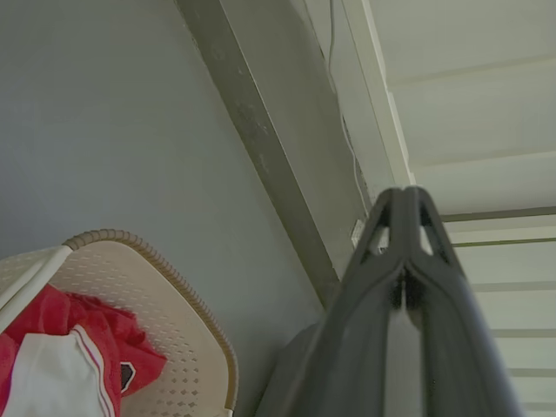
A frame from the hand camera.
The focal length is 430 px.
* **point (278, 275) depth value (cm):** 90.0
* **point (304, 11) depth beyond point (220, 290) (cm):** 18.3
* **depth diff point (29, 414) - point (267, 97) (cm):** -33.8
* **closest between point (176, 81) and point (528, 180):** point (176, 81)
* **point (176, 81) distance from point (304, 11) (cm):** 39.8
